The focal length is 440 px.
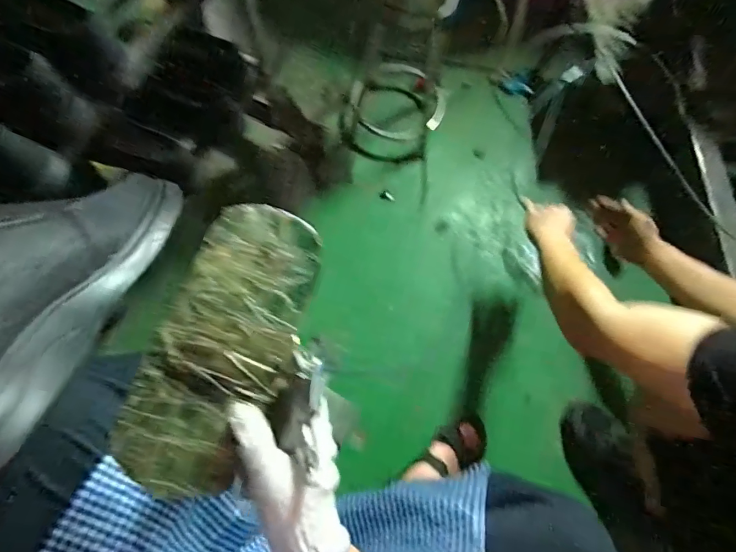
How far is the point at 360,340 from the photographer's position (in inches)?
43.99

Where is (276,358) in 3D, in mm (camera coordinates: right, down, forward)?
(-73, 66, 351)

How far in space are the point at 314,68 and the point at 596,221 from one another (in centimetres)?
84.5

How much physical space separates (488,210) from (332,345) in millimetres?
547

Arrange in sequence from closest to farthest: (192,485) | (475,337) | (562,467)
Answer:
1. (192,485)
2. (562,467)
3. (475,337)

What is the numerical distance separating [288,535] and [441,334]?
767mm

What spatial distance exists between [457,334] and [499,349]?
11.7 centimetres

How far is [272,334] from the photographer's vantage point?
0.353 m

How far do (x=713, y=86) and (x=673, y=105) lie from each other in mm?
124

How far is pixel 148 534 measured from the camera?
46.1 centimetres

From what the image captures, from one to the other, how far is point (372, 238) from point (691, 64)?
0.943m

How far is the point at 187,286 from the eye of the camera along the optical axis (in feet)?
1.192

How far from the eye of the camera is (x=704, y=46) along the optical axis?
112.6 centimetres

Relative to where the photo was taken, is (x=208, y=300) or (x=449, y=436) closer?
(x=208, y=300)

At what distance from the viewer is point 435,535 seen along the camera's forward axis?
0.520 metres

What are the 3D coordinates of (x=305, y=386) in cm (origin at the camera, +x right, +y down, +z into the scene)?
(-4.7, 8.3, 33.2)

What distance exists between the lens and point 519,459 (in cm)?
97.5

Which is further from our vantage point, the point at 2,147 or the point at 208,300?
the point at 2,147

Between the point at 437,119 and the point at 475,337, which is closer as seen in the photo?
the point at 475,337

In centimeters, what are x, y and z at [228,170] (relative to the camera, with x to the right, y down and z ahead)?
(-32.8, -24.7, 103.0)

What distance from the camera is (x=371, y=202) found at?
1.200m

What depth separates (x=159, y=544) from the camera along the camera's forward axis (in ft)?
1.512

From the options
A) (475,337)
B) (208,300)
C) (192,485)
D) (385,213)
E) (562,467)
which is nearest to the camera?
(192,485)
